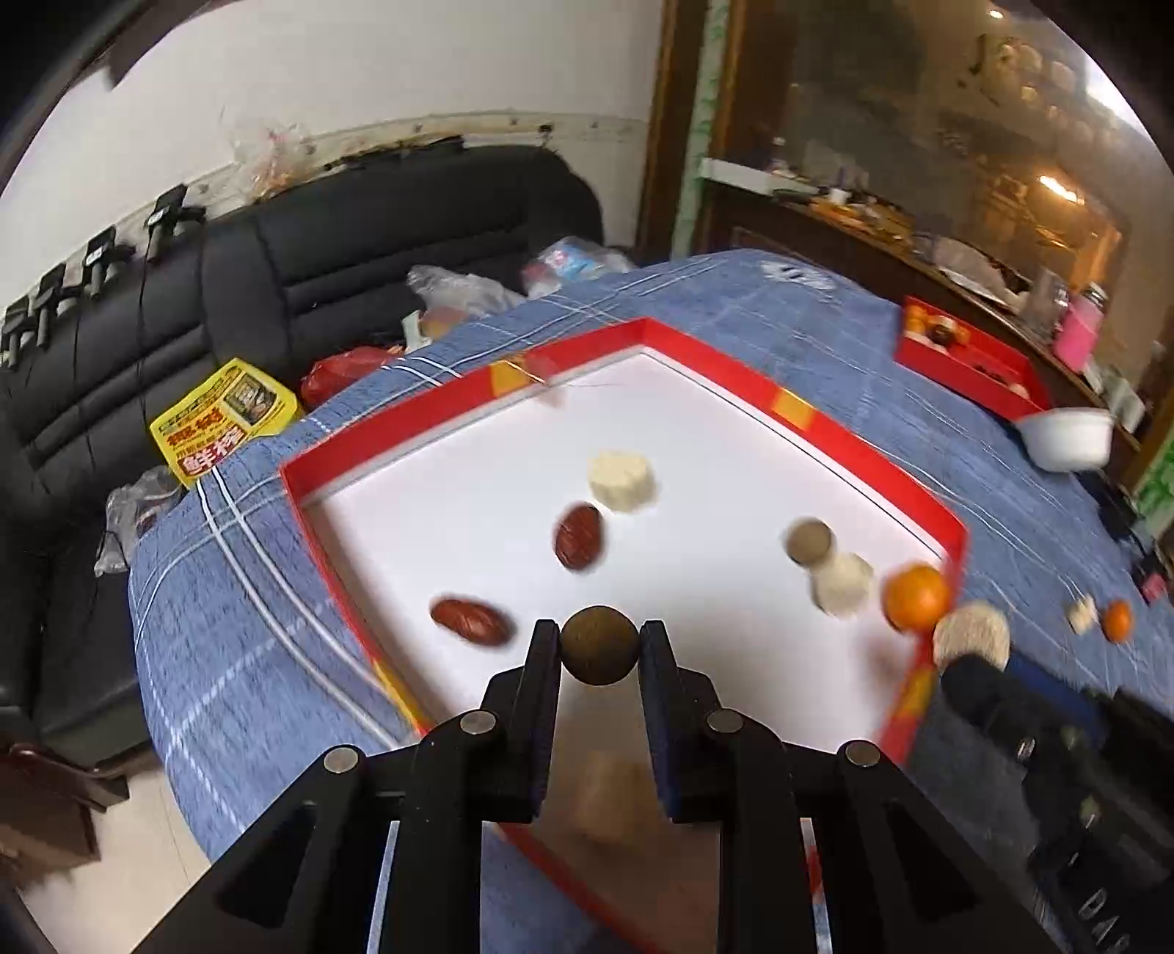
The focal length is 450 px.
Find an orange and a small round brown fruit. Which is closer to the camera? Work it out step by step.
Orange: at (915, 597), depth ≈ 16.4 cm
Small round brown fruit: at (596, 641), depth ≈ 11.0 cm
Comparison: 11.0 < 16.4
Answer: small round brown fruit
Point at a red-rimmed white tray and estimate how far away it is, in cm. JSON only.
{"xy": [446, 492], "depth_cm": 20.6}
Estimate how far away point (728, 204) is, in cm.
91.5
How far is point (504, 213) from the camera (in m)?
0.938
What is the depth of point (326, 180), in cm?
68.7
